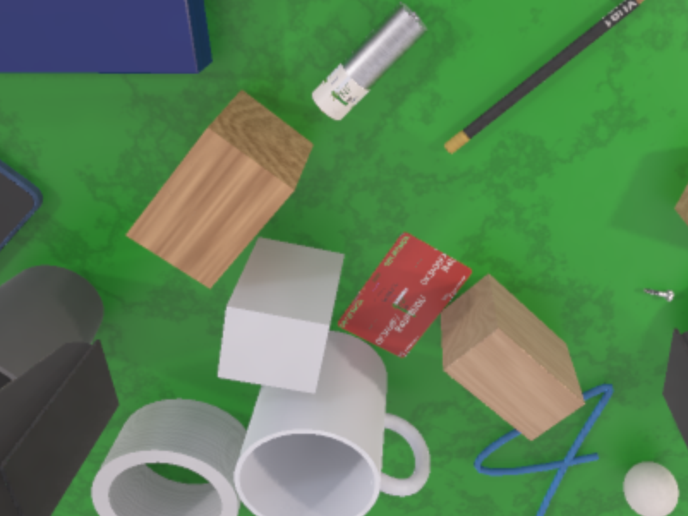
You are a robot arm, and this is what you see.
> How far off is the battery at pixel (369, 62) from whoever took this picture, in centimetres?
33.9 cm
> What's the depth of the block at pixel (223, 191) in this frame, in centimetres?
33.7 cm
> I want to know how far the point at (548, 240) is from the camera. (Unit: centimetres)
40.4 cm
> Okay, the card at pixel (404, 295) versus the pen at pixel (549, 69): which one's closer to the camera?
the pen
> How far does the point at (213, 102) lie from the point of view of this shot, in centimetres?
38.2 cm
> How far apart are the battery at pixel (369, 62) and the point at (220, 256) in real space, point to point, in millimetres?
129 mm
